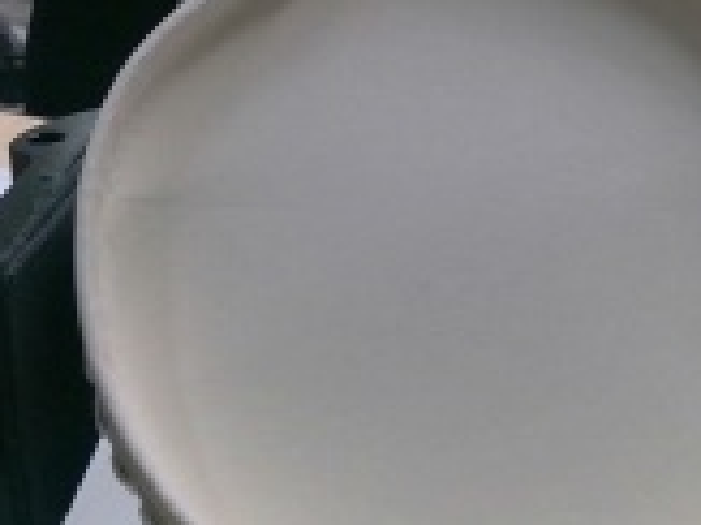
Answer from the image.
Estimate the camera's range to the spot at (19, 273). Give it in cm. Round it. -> Approximately 8 cm.
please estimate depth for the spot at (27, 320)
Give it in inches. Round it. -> Approximately 3 in.
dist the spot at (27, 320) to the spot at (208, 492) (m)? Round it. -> Approximately 0.02 m.
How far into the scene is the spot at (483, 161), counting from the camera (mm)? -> Approximately 87 mm.
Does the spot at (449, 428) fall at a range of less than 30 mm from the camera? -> No.
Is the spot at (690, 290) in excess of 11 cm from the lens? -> No.
